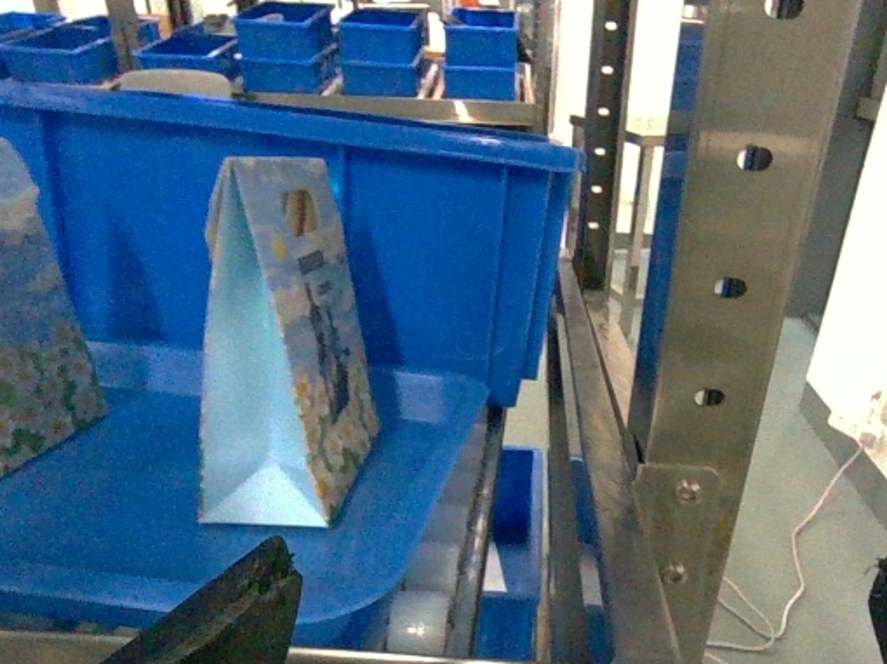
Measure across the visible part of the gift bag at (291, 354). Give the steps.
True span ~ 16.9 cm
Opposite edges: (286, 525), (298, 159)
Span in the image = sqrt((298 - 286)**2 + (525 - 159)**2) = 366 px
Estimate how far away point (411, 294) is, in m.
0.44
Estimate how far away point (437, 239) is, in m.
0.43
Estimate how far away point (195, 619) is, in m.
0.08
